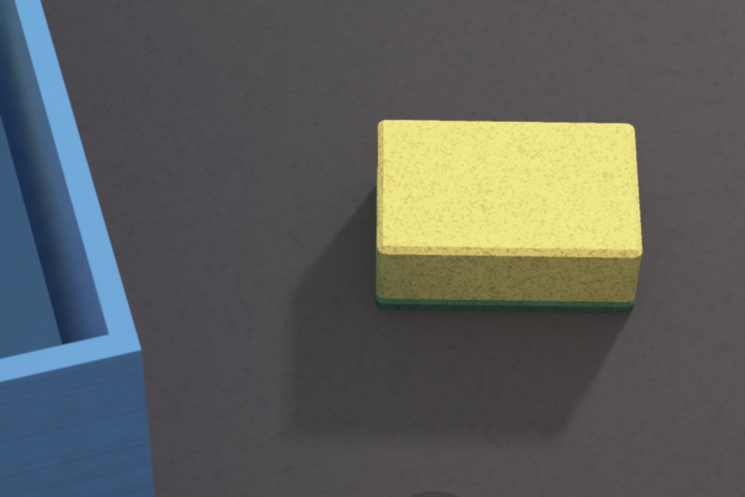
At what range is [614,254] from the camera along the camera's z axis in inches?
36.74

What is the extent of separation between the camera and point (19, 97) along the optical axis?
0.886m

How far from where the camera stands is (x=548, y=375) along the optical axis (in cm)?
94.5

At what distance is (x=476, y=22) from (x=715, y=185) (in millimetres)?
114

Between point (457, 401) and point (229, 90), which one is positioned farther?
point (229, 90)

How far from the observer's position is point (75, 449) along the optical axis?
2.531 feet

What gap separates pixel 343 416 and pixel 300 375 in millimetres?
22

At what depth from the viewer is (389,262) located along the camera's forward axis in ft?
3.072

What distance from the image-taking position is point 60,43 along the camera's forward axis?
1030mm

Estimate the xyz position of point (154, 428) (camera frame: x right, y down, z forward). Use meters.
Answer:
(-0.073, 0.060, 0.930)

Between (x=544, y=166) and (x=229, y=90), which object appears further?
(x=229, y=90)

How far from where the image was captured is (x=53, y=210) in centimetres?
85.0

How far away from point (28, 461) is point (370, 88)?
292 millimetres

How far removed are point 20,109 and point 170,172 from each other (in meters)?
0.109

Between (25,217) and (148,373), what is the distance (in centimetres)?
7.9

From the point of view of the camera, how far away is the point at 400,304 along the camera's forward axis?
0.956m

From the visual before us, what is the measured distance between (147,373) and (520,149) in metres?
0.149

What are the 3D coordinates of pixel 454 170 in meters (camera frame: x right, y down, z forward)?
(0.028, -0.027, 0.952)

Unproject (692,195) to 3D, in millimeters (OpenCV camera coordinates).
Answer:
(114, -19, 992)

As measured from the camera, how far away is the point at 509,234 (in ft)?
3.070
